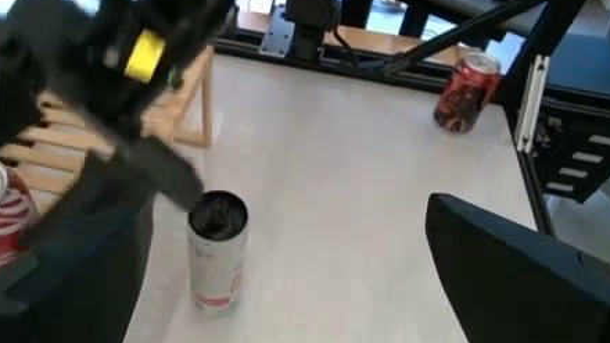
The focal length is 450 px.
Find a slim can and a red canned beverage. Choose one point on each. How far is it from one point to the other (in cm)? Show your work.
Slim can: pixel (219, 214), depth: about 40.1 cm
Red canned beverage: pixel (476, 78), depth: about 64.8 cm
Offset in the image plane: about 39.0 cm
Depth offset = 64.8 - 40.1 = 24.7 cm
Distance = sqrt(offset in the image plane^2 + depth offset^2) = sqrt(39.0^2 + 24.7^2) = 46.2 cm
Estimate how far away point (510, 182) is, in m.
0.657
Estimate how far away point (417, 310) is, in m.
0.510
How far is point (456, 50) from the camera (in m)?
0.885
